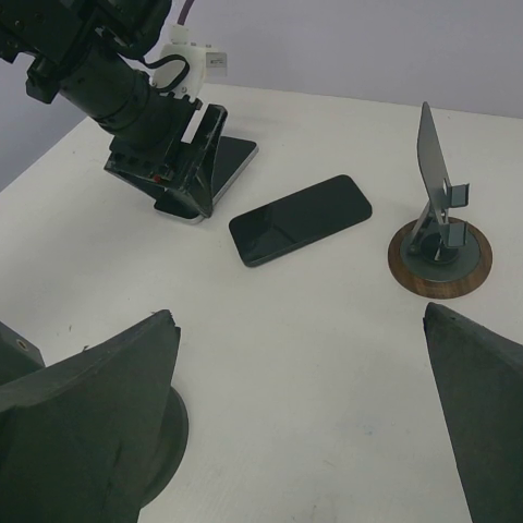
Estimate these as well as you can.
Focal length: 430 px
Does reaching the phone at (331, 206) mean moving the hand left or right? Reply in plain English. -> It's right for the phone at (331, 206).
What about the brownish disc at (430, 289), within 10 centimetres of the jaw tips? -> no
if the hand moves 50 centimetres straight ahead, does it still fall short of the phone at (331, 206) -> no
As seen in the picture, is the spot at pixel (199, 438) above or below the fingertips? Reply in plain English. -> In the picture, the spot at pixel (199, 438) is below the fingertips.
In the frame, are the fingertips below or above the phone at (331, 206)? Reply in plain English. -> The fingertips appear below the phone at (331, 206) in the frame.
